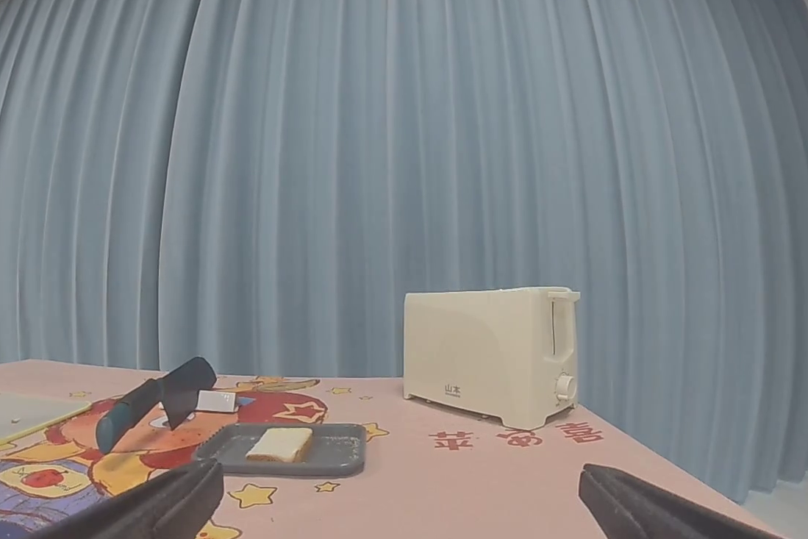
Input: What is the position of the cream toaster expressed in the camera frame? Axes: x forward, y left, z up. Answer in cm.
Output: (42.7, -10.4, -8.3)
